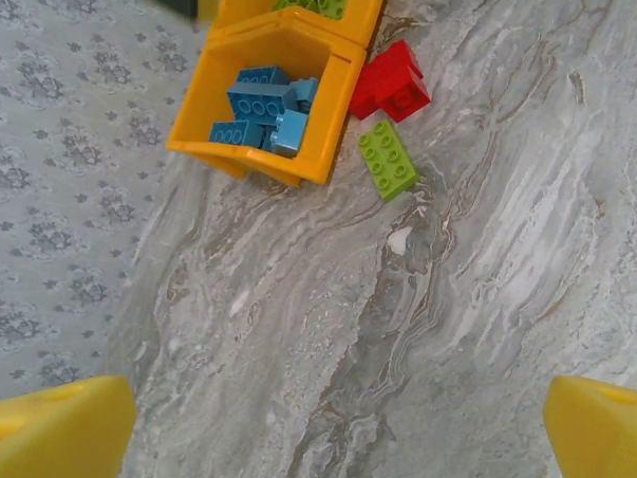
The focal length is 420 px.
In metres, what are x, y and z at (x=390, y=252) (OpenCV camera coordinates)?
(0.053, 0.010, 0.307)

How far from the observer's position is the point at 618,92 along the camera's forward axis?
0.23m

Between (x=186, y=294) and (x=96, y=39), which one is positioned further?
(x=96, y=39)

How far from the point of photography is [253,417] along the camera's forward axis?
0.35 metres

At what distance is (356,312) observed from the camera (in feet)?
1.02

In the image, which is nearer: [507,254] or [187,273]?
[507,254]

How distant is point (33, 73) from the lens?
1.623 feet

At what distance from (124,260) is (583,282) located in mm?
561

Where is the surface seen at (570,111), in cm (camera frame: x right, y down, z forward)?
(15.5, -7.8, 24.8)

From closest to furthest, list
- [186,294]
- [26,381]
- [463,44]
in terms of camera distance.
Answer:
[463,44] → [186,294] → [26,381]

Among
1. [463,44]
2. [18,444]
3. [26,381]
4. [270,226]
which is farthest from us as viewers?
[26,381]

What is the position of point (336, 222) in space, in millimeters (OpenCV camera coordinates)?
(15, -14, 351)

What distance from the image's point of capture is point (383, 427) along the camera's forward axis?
27.2 cm

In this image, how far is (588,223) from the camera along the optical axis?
226mm

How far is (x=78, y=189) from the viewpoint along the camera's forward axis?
54.2cm

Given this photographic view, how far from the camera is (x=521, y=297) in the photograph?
0.782ft

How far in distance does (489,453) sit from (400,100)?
247mm

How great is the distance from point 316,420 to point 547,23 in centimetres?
32.4

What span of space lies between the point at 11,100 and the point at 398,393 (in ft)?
1.73

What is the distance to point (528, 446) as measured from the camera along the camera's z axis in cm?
21.5

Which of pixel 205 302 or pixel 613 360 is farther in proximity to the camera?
pixel 205 302

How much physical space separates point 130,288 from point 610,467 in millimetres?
578

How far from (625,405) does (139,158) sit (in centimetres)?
61.9
